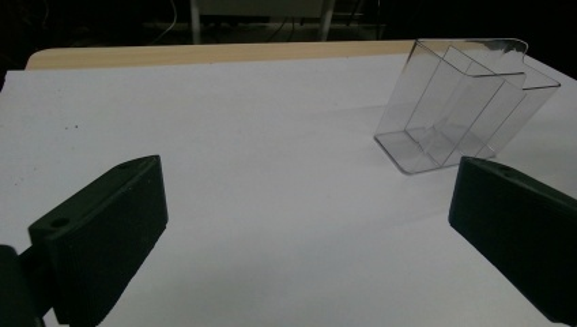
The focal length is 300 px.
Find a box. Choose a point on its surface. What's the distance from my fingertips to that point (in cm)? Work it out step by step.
Where the fingertips would meet: pixel (314, 168), depth ≈ 11.2 cm
Box: pixel (463, 108), depth ≈ 22.8 cm
Forward = object depth - fingertip depth = 22.8 - 11.2 = 11.6 cm
Right of the fingertips ≈ 12.6 cm
Down from the fingertips ≈ -4.5 cm
Total distance = √(forward² + right² + down²) = √(11.6² + 12.6² + (-4.5)²) = 17.7 cm
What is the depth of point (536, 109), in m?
0.270
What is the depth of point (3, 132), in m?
0.242
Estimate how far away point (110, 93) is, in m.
0.300
